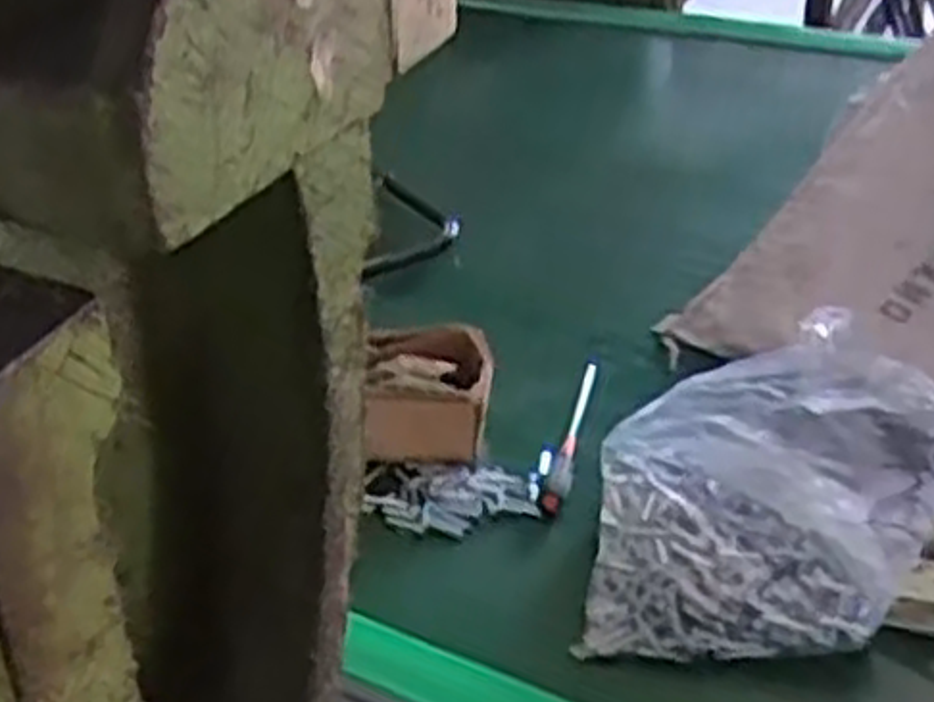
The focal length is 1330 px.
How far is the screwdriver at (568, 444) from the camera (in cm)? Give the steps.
Opposite edges: (598, 365), (544, 516)
Physical size parallel to the image plane ≈ 11.6 cm
Size in the image = √((598 - 544)² + (516 - 365)²) = 160 px
Distance = focal length · physical size / size in the image = 1330 · 11.6 / 160 = 96.4 cm
